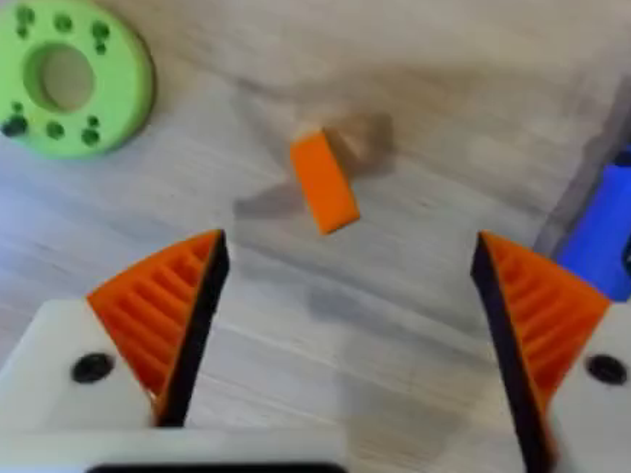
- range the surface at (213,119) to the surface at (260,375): 168 mm
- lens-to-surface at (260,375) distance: 358 mm
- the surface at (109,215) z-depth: 328 mm
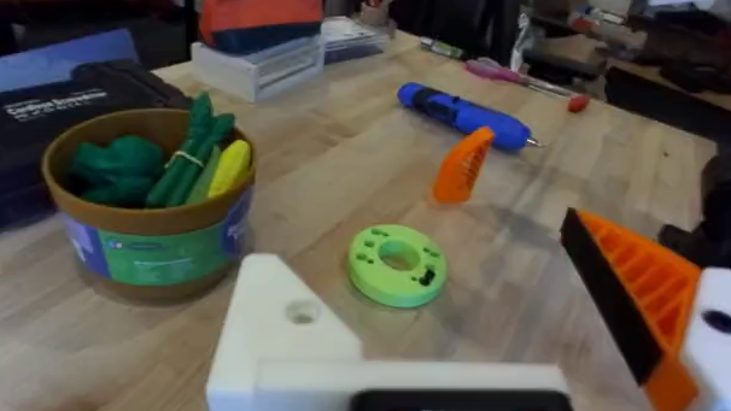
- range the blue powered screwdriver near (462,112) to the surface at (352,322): 389 mm
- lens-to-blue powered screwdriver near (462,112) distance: 627 mm
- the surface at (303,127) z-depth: 585 mm
